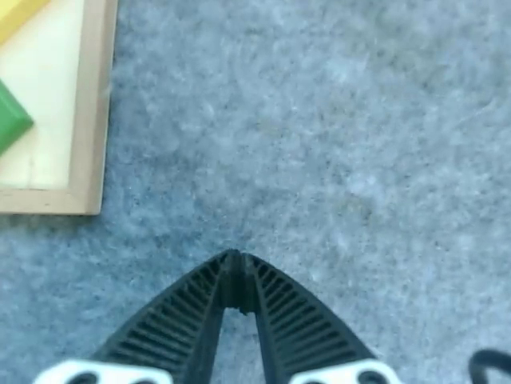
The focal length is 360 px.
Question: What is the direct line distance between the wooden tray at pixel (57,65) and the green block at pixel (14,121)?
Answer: 2.9 cm

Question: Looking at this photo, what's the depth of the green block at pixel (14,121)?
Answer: 13.9 cm

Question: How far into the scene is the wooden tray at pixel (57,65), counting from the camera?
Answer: 14.8 cm

